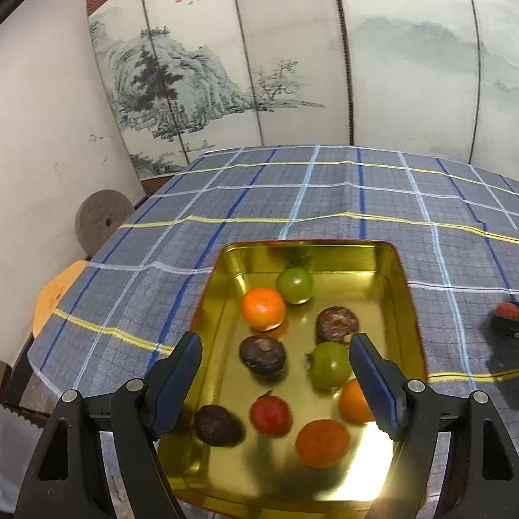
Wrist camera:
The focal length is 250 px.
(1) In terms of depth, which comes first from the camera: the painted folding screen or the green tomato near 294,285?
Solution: the green tomato
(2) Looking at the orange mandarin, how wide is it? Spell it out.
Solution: four centimetres
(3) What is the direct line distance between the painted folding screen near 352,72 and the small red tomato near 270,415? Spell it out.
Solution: ninety-five centimetres
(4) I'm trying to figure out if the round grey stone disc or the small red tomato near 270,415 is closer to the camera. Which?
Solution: the small red tomato
